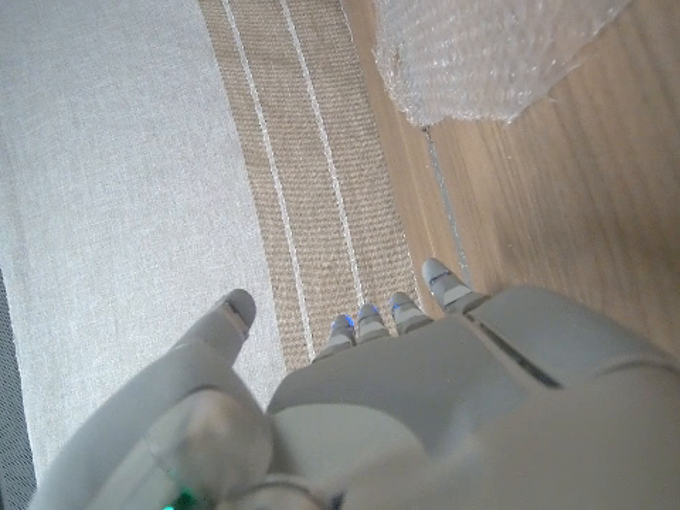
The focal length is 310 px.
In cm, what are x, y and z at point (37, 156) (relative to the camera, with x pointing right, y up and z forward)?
(-62.7, 18.7, 65.6)

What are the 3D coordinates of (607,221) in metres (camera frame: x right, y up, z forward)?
(0.103, 0.012, 0.122)

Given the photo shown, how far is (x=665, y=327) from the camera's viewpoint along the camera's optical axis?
10.8cm

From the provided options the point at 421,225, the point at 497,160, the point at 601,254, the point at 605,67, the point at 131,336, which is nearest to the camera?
the point at 605,67

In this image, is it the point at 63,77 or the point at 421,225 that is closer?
the point at 421,225

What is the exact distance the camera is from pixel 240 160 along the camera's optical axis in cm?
61.9

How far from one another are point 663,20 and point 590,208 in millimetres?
60

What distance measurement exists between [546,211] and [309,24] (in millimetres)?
630

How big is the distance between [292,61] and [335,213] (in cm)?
28.8

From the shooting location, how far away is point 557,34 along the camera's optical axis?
0.406 feet

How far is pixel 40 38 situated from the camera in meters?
0.674

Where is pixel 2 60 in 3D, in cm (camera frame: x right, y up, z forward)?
(-71.9, 38.0, 67.8)

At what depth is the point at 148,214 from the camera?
627 mm

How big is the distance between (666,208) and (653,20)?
50 mm

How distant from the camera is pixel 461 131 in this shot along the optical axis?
23.4 cm

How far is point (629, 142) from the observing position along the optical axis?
0.347ft

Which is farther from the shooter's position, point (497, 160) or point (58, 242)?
point (58, 242)

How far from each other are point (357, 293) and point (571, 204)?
45.5 cm

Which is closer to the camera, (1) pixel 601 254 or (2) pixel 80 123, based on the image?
(1) pixel 601 254

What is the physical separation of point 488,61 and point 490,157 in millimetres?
50

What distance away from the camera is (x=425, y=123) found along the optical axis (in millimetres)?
303

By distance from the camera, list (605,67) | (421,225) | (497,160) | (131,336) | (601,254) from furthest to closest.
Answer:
(131,336), (421,225), (497,160), (601,254), (605,67)

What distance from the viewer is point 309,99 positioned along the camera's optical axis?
0.614 metres
